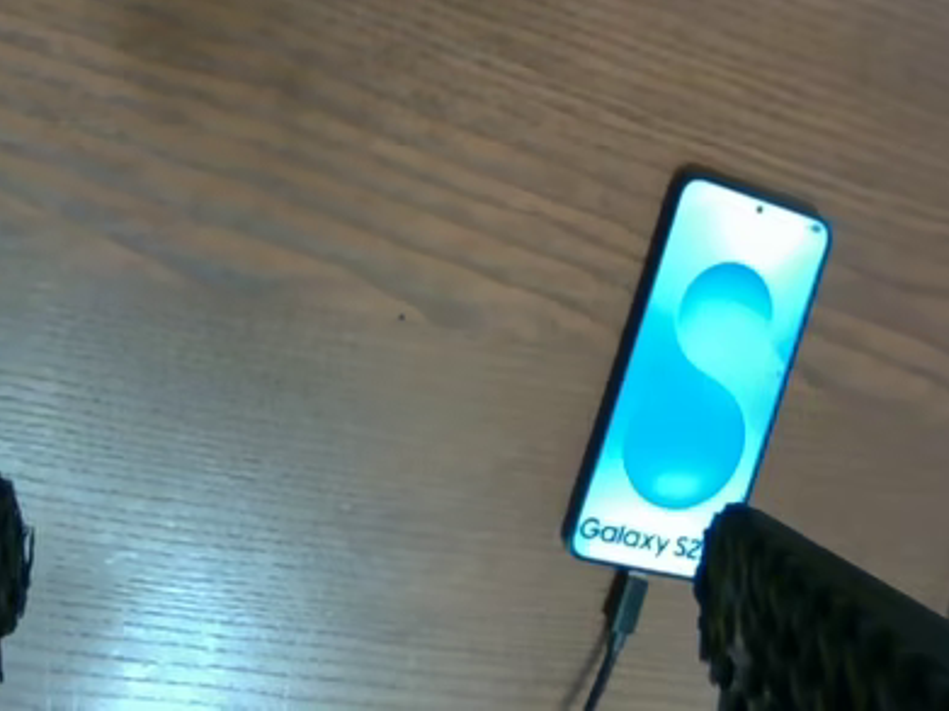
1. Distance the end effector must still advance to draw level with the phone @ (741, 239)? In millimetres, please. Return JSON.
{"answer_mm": 214}
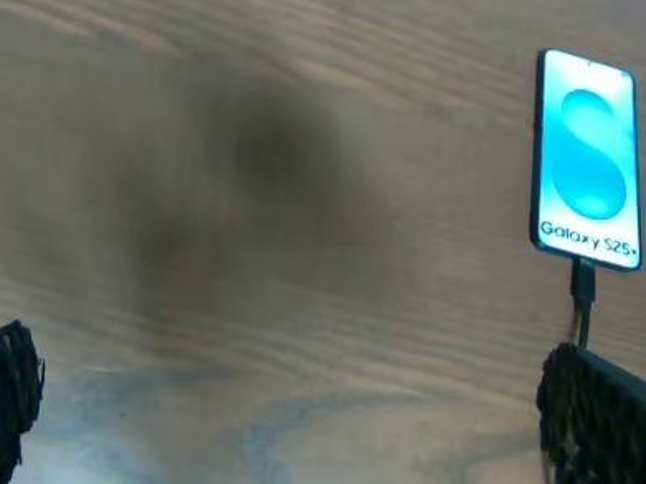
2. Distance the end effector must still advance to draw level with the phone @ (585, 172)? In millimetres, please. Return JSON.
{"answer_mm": 259}
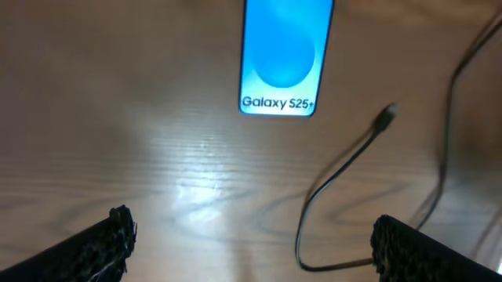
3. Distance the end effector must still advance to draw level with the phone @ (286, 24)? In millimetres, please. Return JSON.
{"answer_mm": 162}
